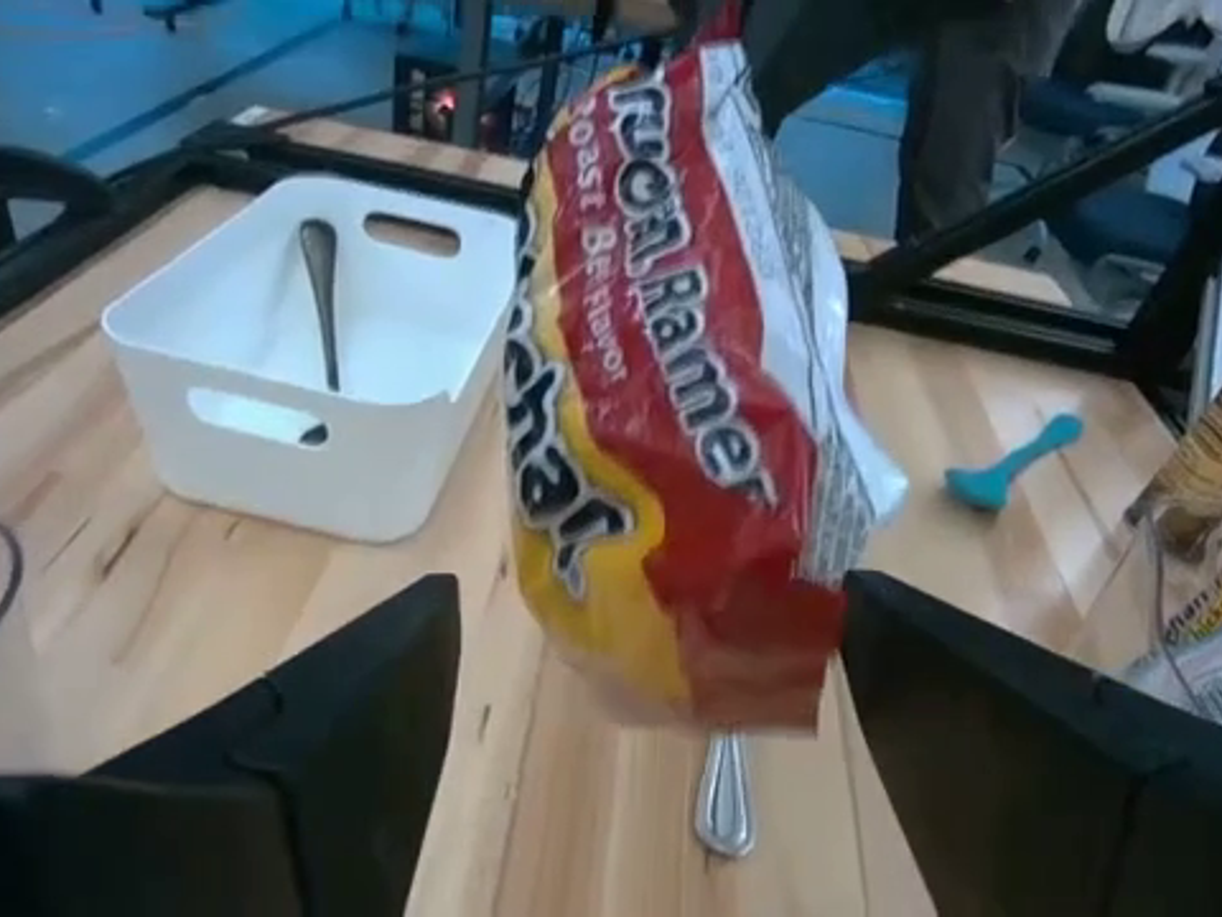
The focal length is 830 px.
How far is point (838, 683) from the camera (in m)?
0.35
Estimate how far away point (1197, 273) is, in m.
0.57
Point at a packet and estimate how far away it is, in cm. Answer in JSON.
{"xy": [683, 385], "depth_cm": 10.5}
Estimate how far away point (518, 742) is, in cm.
30.0
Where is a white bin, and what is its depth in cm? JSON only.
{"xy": [319, 357], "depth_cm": 45.4}
